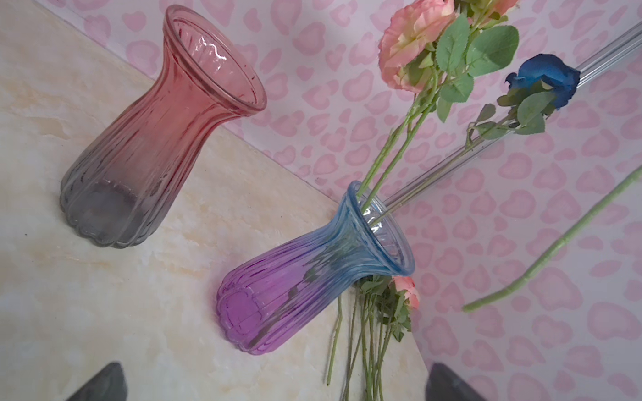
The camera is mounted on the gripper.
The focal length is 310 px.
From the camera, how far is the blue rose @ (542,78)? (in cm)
40.3 centimetres

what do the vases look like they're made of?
tinted glass or clear plastic

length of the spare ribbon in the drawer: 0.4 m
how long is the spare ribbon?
the spare ribbon is 0.4 m long.

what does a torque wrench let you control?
it lets you control how tightly a bolt or nut is turned.

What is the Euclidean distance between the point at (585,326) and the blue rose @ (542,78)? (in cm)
55.3 centimetres

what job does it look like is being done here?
arranging flowers in a vase

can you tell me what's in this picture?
two ribbed vases stand on a marbled cream surface, one of them holding flowers, with more flowers lying nearby and a pink heart-patterned backdrop behind.

